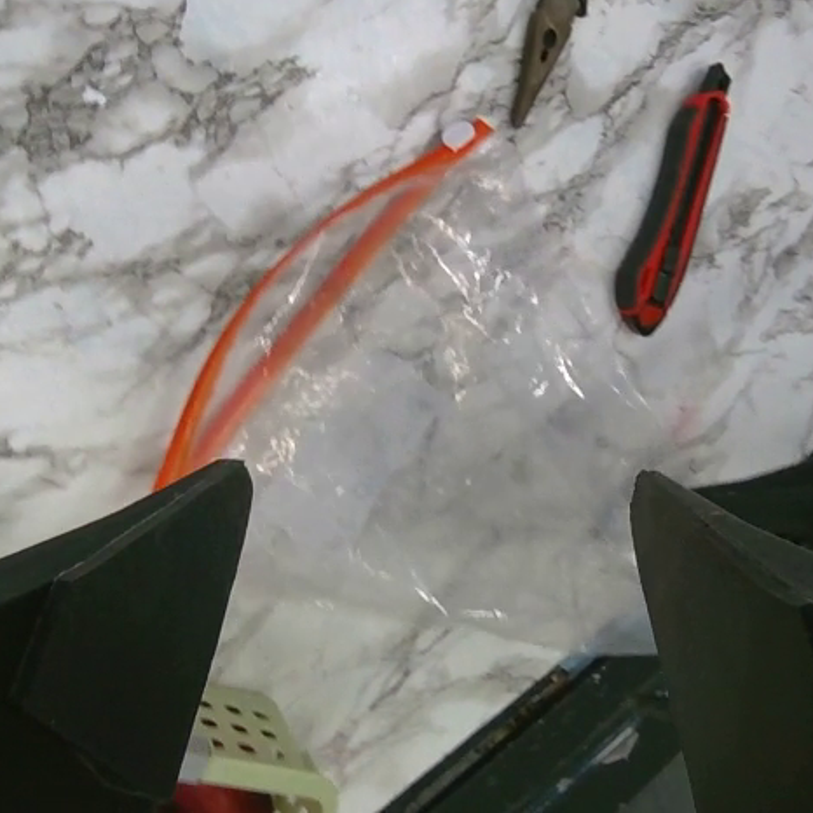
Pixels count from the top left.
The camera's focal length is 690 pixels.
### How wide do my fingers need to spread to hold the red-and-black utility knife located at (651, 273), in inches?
About 1.2 in.

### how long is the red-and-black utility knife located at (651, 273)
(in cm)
About 15.8 cm.

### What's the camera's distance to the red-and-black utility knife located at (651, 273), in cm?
About 39.7 cm.

